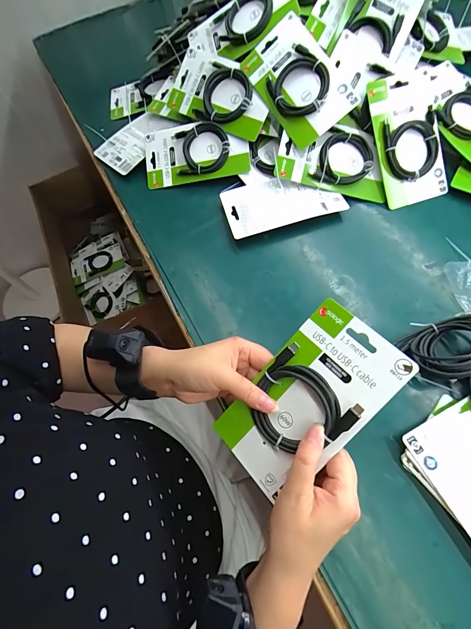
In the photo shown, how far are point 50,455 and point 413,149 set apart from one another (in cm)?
58.3

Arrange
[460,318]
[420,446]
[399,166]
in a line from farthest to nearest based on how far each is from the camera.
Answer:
[399,166] → [460,318] → [420,446]

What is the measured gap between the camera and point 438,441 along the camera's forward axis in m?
0.321

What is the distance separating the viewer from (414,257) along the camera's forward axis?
1.413ft

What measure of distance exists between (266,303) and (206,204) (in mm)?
197

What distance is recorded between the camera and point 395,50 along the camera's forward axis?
45.1cm

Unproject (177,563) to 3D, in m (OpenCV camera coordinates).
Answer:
(-0.057, 0.245, 0.300)

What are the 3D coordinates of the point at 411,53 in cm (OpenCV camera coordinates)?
(27.9, -41.3, 48.2)

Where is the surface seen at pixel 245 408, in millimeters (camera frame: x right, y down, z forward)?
(10, 95, 309)

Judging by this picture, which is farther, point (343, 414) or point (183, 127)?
point (183, 127)

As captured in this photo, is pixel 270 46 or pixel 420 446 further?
pixel 270 46

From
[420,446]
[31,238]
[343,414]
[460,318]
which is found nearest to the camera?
[343,414]

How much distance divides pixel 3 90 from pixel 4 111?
0.212ft

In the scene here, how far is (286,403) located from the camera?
0.971 ft

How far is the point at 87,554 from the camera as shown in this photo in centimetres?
21.4

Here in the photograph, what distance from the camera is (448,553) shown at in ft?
0.963

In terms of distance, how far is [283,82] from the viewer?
1.498ft

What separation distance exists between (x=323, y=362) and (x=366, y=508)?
166mm

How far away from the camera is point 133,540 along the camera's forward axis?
0.250 metres

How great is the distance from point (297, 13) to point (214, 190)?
283 millimetres

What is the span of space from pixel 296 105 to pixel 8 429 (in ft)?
1.746

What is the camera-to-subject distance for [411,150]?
1.493ft

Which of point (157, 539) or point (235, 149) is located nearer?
point (157, 539)
